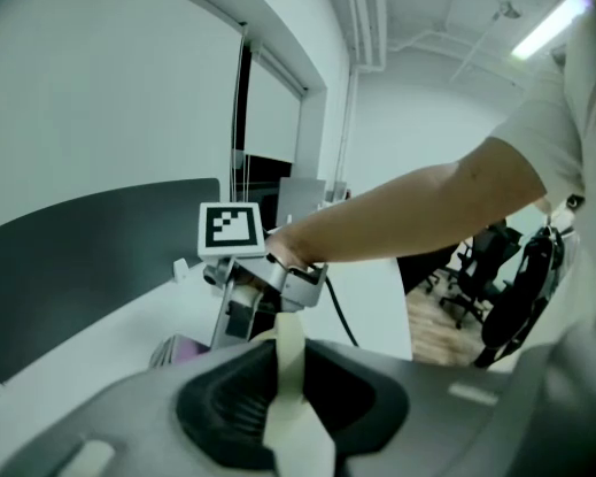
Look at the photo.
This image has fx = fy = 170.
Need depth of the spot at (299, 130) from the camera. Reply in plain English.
Somewhere near 140.5cm.

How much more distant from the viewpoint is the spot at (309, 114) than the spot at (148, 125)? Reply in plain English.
96.7cm, approximately.

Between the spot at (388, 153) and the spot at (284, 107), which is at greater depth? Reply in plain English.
The spot at (388, 153) is further.

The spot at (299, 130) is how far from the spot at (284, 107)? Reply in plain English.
approx 31.4cm

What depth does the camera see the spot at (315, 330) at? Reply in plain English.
32.9cm.

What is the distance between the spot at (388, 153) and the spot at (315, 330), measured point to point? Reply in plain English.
I get 279.5cm.

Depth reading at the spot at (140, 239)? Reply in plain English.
Close to 28.3cm.

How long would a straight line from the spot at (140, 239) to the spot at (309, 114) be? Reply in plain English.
Approximately 155.4cm.

